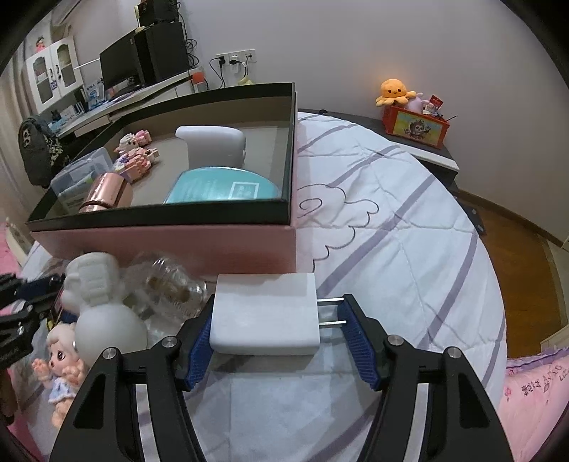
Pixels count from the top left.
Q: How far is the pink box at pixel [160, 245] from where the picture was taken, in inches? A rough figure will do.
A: 4 inches
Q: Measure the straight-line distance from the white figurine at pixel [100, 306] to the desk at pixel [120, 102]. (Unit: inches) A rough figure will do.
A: 46 inches
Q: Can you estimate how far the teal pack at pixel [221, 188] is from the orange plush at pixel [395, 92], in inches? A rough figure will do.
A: 42 inches
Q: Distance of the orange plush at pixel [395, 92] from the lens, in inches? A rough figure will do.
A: 29 inches
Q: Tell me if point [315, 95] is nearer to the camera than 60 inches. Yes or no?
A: Yes
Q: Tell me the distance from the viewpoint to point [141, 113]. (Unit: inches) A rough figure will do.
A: 10 inches
